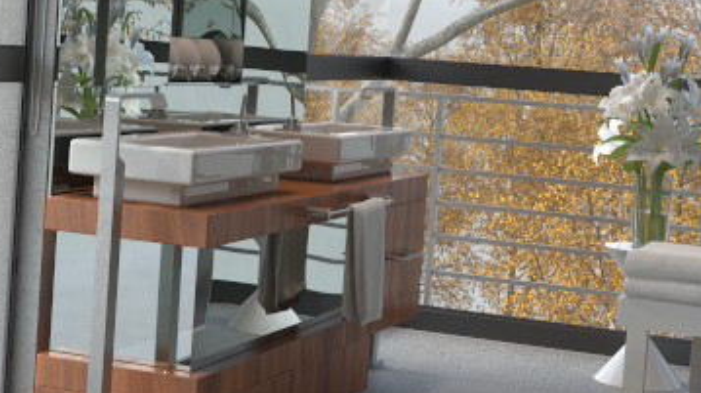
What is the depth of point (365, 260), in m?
5.044
